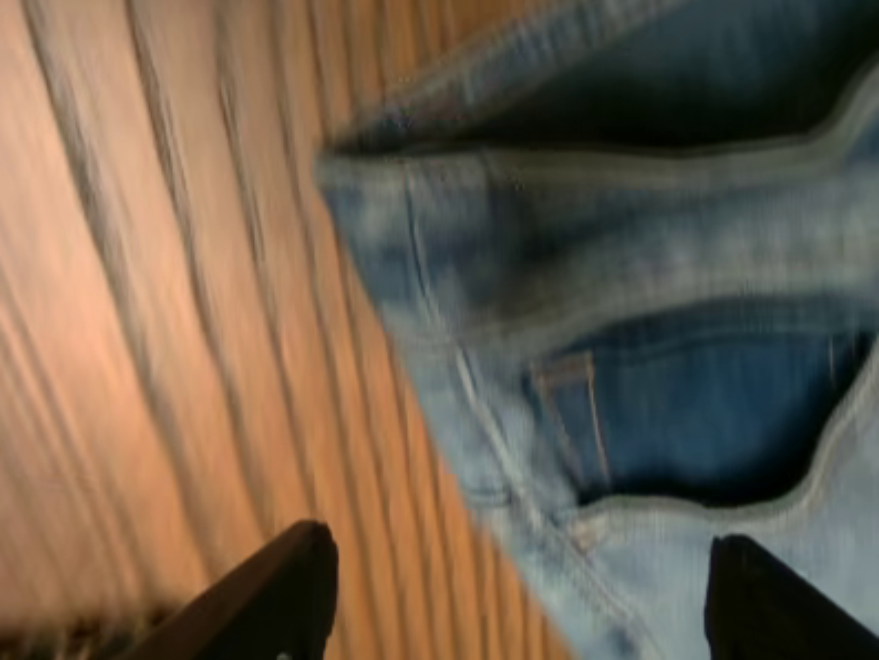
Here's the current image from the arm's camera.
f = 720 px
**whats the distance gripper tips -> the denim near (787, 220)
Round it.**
0.09 m

